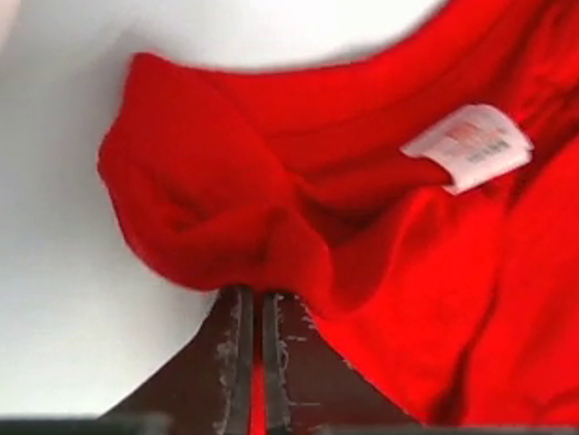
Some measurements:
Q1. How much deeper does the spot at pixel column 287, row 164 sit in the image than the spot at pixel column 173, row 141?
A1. 2.4 cm

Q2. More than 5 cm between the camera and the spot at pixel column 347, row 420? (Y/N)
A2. Y

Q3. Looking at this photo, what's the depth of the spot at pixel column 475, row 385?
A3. 22.2 cm

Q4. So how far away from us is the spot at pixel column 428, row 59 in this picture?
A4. 18.8 cm

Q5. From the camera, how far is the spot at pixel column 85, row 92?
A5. 13.9 cm

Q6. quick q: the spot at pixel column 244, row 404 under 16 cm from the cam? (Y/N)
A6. Y

